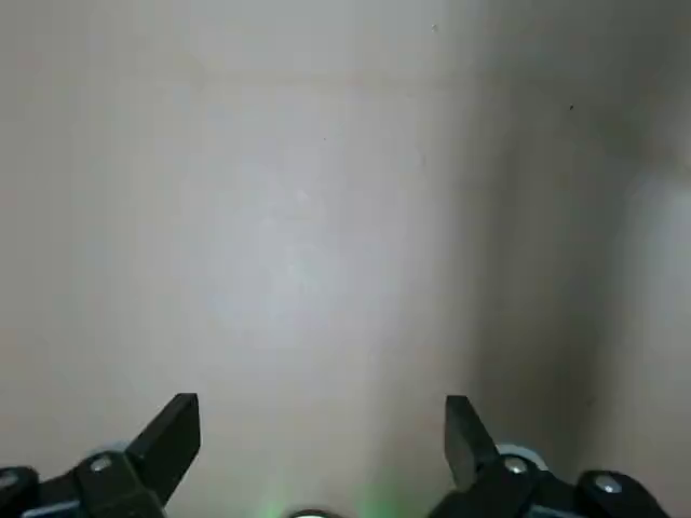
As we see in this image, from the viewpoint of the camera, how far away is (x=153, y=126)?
54.7 centimetres

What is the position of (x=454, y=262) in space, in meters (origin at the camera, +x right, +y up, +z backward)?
(0.142, 0.003, -0.559)

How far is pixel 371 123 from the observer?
524 mm

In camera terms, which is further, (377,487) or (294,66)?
(377,487)

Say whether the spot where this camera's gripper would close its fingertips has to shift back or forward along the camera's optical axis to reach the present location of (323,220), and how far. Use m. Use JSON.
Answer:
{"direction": "forward", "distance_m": 0.403}

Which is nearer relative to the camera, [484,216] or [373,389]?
[484,216]

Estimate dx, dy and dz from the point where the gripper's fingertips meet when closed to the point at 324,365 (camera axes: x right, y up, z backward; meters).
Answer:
(-0.025, -0.096, -0.456)

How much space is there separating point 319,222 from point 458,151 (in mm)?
200

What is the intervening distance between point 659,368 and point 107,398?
2.679ft

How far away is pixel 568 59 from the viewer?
488 millimetres

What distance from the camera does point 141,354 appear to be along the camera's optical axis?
633mm

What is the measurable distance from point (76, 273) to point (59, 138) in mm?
190

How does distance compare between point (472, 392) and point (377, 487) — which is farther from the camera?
point (377, 487)

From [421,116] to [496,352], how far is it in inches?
13.20

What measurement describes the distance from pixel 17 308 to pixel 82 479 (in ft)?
2.285

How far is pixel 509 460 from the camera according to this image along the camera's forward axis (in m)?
0.098

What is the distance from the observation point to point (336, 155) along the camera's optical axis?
1.763 ft

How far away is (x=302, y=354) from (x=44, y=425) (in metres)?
0.456

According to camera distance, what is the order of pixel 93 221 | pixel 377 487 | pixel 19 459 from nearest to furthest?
pixel 93 221, pixel 377 487, pixel 19 459

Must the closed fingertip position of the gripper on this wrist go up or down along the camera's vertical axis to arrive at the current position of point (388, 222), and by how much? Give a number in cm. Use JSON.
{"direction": "up", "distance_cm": 10.6}

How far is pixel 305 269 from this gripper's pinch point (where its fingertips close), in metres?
0.427

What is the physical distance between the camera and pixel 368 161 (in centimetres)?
53.6

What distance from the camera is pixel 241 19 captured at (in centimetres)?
50.7

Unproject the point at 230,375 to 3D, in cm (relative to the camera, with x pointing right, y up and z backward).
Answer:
(-17.6, -16.6, -62.9)

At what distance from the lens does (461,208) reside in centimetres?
54.1

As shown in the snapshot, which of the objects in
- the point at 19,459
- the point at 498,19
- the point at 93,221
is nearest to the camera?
the point at 498,19

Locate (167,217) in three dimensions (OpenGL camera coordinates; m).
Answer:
(-0.248, 0.066, -0.576)
